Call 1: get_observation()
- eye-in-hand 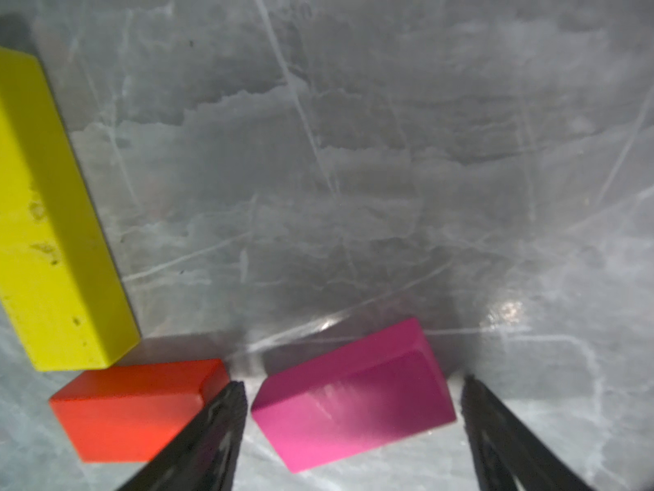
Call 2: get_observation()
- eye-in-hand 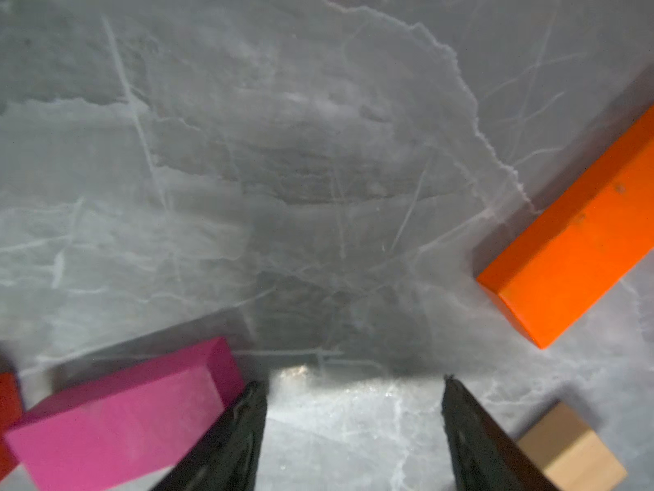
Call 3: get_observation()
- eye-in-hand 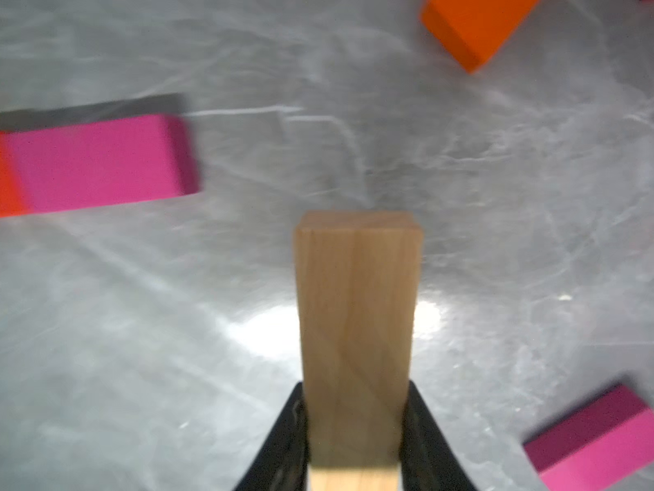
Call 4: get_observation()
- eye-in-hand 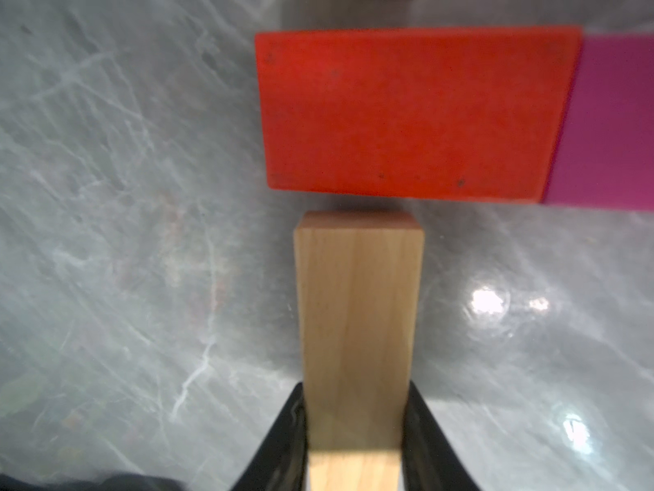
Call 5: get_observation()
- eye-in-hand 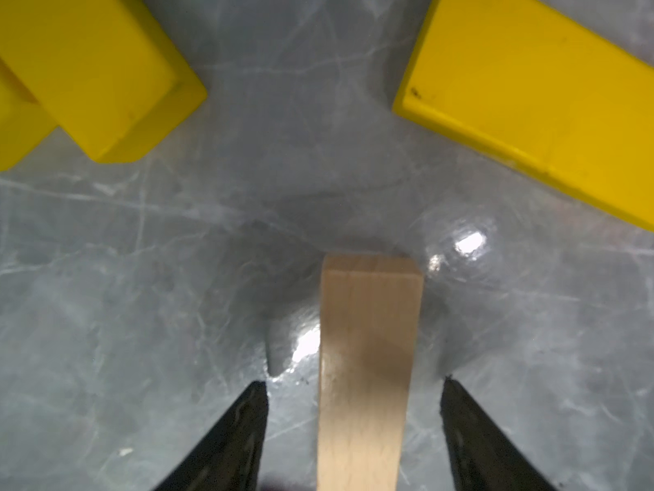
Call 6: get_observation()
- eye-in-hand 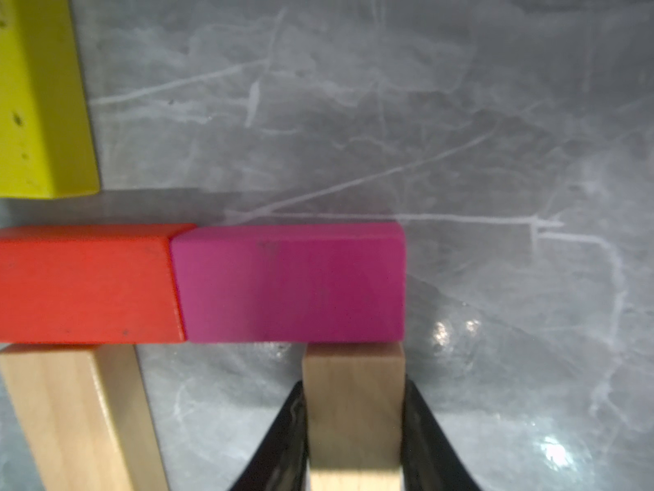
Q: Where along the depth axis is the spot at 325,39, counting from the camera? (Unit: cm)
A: Approximately 7.0 centimeters.
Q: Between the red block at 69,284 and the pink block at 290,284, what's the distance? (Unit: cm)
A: Approximately 5.9 centimeters.
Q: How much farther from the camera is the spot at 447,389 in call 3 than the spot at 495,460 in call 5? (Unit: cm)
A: 7.8 centimeters.
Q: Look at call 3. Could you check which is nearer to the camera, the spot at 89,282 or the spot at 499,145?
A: The spot at 499,145.
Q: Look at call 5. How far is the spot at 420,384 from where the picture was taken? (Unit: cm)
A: Approximately 10.5 centimeters.
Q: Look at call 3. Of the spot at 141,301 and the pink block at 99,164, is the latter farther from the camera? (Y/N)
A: N.
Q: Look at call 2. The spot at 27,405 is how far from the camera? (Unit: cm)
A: Approximately 10.0 centimeters.
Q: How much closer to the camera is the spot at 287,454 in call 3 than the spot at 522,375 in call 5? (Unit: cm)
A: 3.5 centimeters.
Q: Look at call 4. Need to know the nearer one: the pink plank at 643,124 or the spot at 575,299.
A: The pink plank at 643,124.
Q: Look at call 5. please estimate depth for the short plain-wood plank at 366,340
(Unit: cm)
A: Approximately 8.4 centimeters.
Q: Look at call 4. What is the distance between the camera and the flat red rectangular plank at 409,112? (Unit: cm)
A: Approximately 5.3 centimeters.
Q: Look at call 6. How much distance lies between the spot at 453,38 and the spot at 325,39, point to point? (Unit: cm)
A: Approximately 3.3 centimeters.
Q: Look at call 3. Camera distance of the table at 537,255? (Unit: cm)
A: Approximately 11.9 centimeters.
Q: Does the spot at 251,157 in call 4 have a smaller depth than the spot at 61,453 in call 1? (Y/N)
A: Y.
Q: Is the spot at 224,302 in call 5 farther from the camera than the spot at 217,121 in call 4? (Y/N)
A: Y.
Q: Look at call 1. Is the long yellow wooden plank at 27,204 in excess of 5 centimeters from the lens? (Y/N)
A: Y.
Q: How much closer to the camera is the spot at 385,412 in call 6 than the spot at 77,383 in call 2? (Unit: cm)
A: 2.1 centimeters.
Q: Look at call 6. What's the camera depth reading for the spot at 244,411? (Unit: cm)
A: Approximately 10.1 centimeters.
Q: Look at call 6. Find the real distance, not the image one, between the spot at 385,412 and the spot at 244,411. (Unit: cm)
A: Approximately 5.2 centimeters.
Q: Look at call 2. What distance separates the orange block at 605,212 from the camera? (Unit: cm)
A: Approximately 8.3 centimeters.
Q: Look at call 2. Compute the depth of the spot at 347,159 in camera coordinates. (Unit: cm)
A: Approximately 9.0 centimeters.
